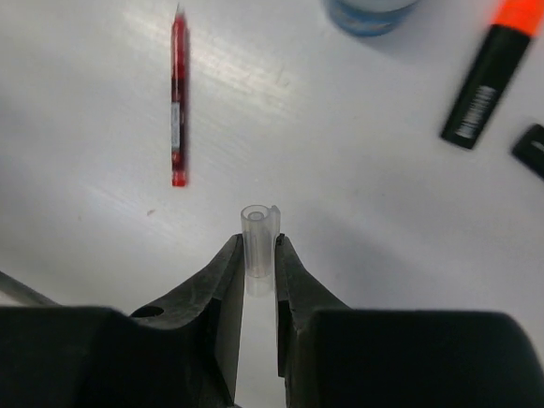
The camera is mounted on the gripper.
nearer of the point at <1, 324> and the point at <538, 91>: point at <1, 324>
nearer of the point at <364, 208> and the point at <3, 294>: point at <364, 208>
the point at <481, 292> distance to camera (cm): 26.0
